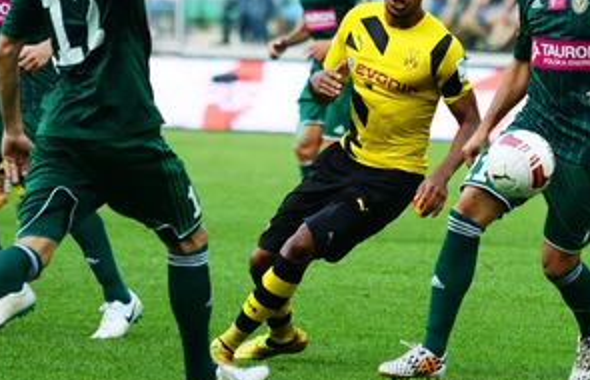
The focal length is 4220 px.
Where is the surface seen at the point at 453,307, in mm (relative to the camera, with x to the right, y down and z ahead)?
(666, 493, 17802)

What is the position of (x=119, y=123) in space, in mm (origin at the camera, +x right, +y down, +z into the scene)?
(-634, -241, 15214)

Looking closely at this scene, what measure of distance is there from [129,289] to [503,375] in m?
4.58

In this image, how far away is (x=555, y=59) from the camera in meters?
17.9

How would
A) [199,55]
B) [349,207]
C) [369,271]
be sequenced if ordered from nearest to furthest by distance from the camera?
[349,207] < [369,271] < [199,55]

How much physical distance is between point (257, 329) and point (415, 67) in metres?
1.66

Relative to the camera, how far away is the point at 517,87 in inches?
728

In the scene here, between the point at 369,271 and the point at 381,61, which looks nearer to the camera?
the point at 381,61

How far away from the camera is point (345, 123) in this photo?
32431 mm

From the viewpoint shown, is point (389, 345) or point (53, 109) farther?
point (389, 345)

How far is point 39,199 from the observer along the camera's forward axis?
50.3 feet

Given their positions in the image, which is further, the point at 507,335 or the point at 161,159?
the point at 507,335

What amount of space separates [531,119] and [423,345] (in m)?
1.16

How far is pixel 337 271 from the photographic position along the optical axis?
25790 mm

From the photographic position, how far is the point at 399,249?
28427 millimetres

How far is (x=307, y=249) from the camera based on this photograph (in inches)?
724

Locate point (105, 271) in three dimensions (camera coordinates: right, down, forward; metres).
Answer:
(-0.94, 0.40, 20.84)

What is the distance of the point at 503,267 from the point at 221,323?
534cm

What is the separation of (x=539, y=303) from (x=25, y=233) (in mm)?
8083

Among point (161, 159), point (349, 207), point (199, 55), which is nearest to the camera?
point (161, 159)

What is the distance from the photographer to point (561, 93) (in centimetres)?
1796

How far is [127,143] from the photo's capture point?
15.2 meters

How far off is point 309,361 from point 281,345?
18 centimetres
